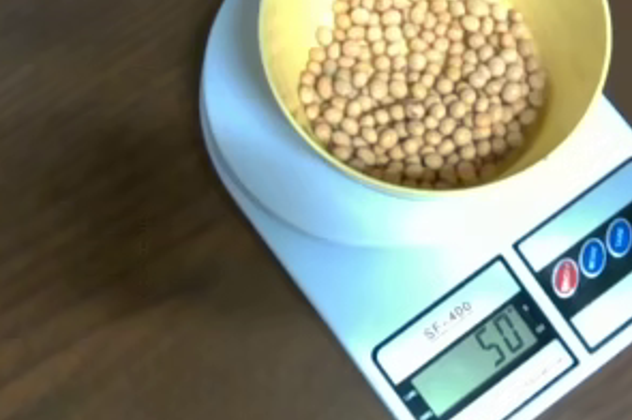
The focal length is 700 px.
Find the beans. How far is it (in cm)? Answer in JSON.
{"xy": [420, 78], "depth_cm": 26.6}
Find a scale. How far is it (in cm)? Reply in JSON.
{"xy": [502, 346], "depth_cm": 28.3}
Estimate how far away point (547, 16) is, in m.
0.262
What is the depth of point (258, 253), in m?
0.307
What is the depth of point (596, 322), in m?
0.286
